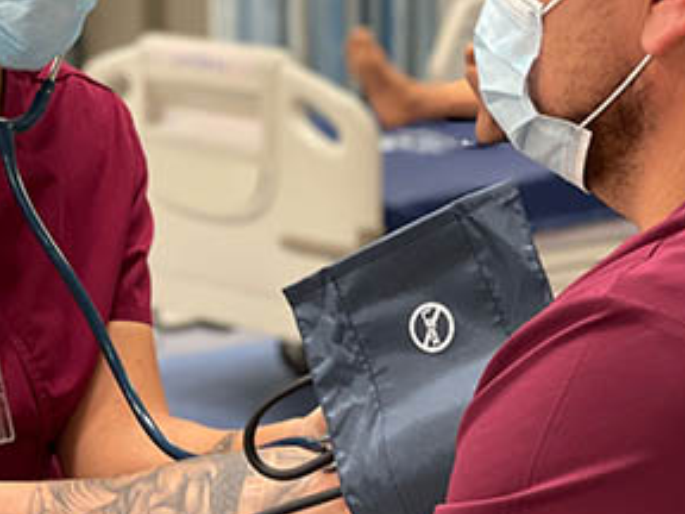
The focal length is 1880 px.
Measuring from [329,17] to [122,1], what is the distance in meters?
1.49

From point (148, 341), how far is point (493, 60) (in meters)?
0.65

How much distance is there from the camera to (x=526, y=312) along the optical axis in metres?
1.42

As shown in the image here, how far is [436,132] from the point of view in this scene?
4388 millimetres

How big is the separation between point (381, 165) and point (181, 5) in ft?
10.9

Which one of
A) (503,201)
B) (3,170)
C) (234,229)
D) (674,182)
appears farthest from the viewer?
(234,229)

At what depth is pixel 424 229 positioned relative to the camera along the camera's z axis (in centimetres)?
137

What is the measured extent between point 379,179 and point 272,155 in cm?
25

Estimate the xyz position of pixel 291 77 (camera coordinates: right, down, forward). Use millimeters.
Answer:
(-100, -353, 3698)

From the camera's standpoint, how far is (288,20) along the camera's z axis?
554 centimetres

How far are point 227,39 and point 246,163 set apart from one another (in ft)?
5.27

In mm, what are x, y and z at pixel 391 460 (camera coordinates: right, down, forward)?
(33, 141, 1323)

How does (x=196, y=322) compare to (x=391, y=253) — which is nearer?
(x=391, y=253)

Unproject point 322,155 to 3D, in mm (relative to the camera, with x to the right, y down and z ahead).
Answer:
(-40, -199, 3714)

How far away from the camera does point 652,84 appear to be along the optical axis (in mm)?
1144

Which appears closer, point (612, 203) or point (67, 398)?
point (612, 203)

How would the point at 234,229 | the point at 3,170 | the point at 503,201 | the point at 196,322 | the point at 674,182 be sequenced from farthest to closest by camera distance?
the point at 196,322, the point at 234,229, the point at 3,170, the point at 503,201, the point at 674,182

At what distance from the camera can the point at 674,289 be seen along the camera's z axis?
1003 millimetres

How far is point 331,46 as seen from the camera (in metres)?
5.69

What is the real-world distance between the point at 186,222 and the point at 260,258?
21 cm

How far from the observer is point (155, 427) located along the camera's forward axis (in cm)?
170

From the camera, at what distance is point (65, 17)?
1738 millimetres
